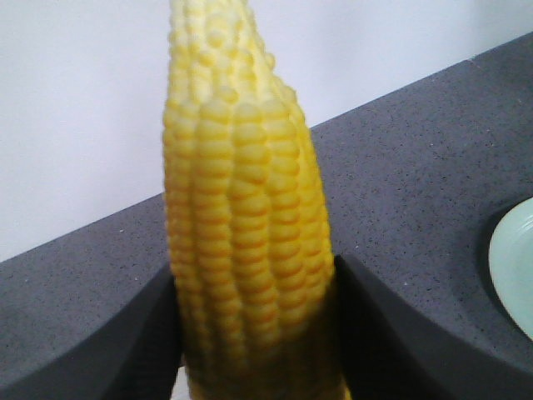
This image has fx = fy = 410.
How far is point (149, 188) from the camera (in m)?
0.580
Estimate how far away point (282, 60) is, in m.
0.497
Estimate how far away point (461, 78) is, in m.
0.589
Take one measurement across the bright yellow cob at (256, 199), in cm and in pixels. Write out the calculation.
Physical size ~ 3.8 cm
Edge pixels: (167, 210), (322, 192)
Size in the image = sqrt((322 - 167)**2 + (210 - 192)**2) = 156 px
